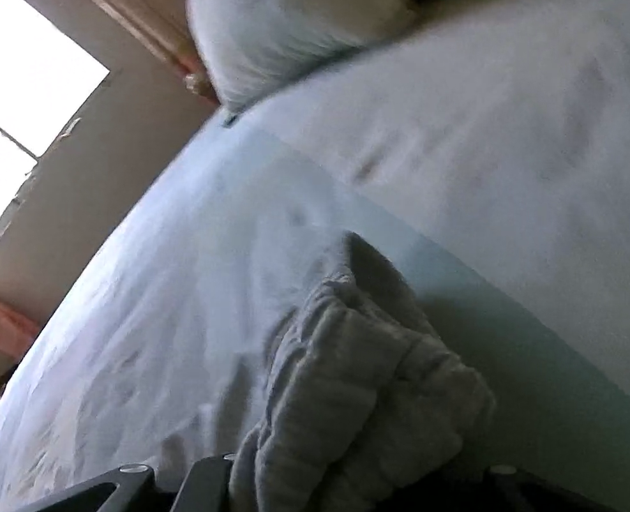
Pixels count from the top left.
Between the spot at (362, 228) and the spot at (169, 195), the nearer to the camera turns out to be the spot at (362, 228).
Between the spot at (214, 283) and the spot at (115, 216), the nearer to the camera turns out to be the spot at (214, 283).
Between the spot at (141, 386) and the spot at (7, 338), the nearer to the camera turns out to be the spot at (141, 386).
